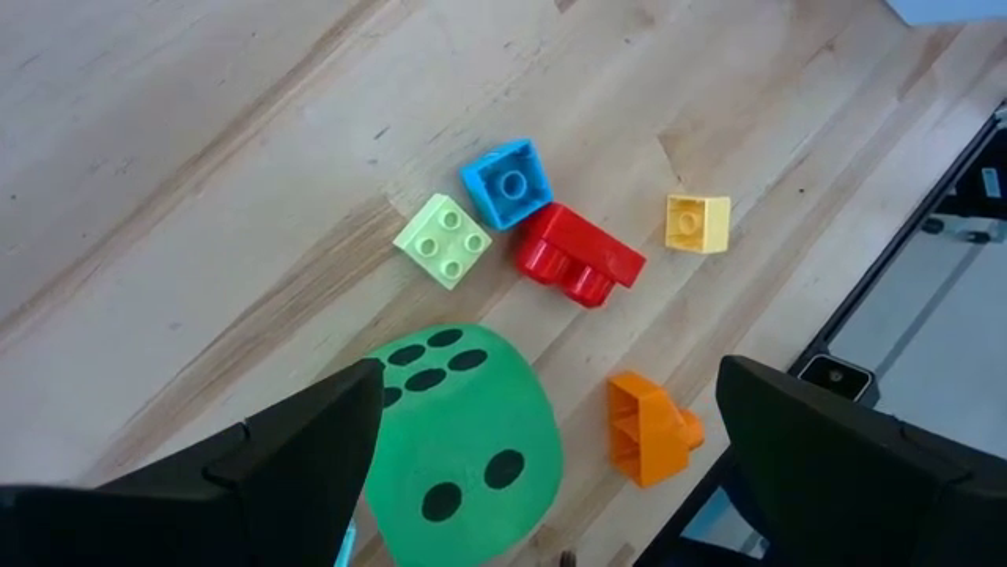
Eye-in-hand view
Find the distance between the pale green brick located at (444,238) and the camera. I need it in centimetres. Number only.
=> 23.3
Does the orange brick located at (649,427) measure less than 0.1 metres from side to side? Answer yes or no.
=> Yes.
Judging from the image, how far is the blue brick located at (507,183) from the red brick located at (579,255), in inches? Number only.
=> 2.0
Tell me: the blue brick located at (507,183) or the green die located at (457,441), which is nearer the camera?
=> green die
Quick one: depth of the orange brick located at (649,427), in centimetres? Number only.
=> 30.1
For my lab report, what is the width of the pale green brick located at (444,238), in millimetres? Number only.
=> 35
